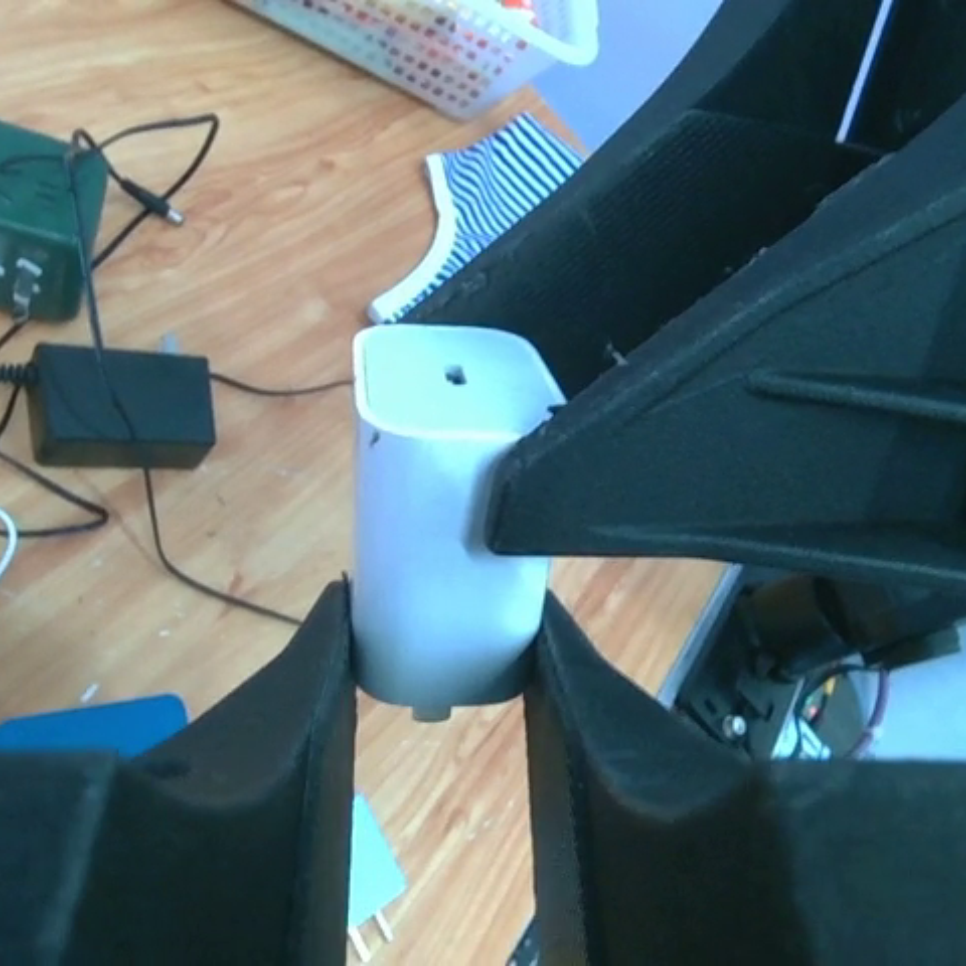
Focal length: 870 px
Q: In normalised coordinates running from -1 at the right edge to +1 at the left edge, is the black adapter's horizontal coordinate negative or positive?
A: Positive
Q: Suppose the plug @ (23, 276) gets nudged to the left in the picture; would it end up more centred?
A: No
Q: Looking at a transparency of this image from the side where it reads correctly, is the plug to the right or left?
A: Left
